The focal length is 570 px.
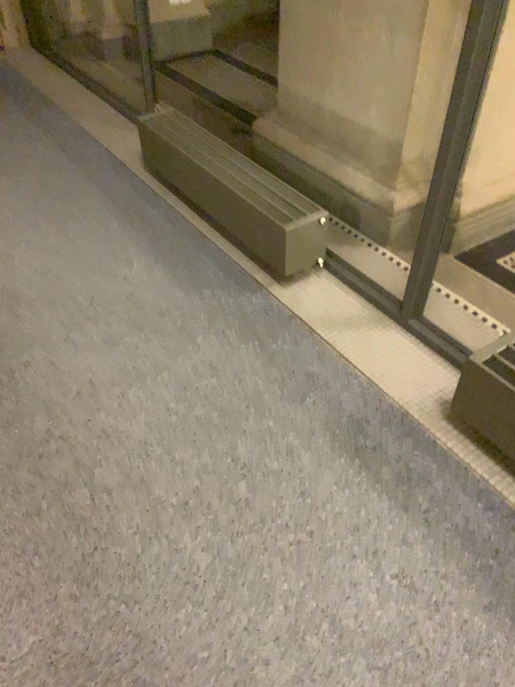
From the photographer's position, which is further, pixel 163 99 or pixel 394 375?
pixel 163 99

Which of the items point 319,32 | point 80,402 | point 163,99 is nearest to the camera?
point 80,402

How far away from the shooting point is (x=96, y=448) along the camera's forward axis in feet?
5.35

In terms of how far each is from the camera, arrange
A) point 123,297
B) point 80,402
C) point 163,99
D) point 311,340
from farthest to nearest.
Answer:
point 163,99
point 123,297
point 311,340
point 80,402

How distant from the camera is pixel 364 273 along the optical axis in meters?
2.24

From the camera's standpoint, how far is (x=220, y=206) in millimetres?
2387

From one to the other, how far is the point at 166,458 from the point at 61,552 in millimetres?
358

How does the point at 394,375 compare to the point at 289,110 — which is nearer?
the point at 394,375

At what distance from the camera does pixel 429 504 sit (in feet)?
4.90

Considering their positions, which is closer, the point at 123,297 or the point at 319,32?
the point at 123,297

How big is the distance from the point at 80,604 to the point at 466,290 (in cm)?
170

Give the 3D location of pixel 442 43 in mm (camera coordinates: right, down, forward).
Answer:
(671, -1056, 2045)

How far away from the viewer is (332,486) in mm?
1537

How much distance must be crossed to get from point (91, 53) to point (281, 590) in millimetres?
4224

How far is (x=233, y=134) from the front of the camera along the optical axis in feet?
11.0

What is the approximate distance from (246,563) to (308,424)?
0.47 m

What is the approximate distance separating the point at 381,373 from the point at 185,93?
8.68 feet

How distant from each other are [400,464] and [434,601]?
0.37 metres

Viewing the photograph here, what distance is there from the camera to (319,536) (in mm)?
1428

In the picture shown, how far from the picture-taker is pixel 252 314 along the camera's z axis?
6.78 ft

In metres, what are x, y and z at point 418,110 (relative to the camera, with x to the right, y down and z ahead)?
(0.60, -0.83, 2.09)

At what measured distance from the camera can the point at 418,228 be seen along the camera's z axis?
179 cm

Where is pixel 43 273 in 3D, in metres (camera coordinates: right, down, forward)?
(-0.85, -0.25, 2.25)
